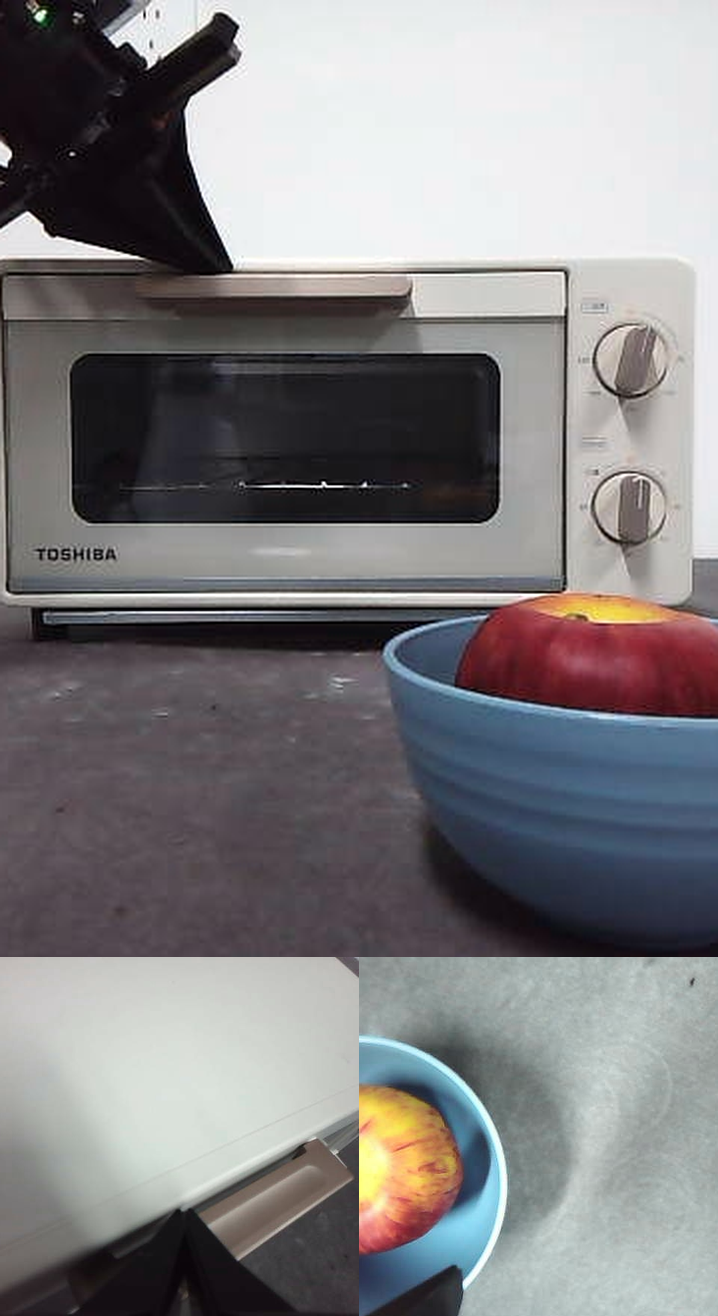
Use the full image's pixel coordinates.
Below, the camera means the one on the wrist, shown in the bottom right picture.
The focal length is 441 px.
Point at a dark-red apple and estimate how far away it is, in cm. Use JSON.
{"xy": [364, 1168], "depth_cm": 17.1}
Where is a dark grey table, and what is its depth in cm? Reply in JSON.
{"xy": [716, 1086], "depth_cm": 23.5}
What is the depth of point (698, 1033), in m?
0.234
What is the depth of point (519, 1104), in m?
0.235
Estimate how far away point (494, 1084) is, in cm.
23.4
